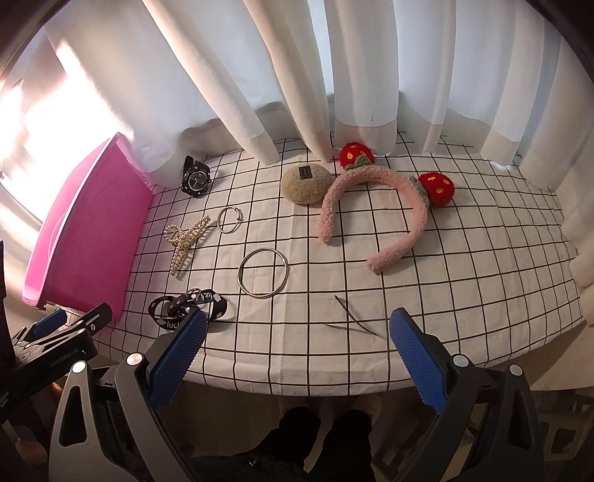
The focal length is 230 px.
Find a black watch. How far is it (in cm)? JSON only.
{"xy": [197, 180], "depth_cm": 38.5}
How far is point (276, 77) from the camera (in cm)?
26.1
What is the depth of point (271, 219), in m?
0.34
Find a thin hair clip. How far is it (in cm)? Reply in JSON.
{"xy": [353, 319], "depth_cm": 25.4}
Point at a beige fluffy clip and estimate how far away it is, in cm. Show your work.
Pixel: (305, 184)
Edge pixels: (281, 184), (331, 184)
Apparent span = 331 − 281 = 50 px
True span ≈ 7.3 cm
Distance = focal length × true span / apparent span = 230 × 7.3 / 50 = 33.6 cm
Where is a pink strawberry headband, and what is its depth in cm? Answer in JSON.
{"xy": [420, 218], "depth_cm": 26.6}
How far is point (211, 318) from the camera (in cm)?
28.1
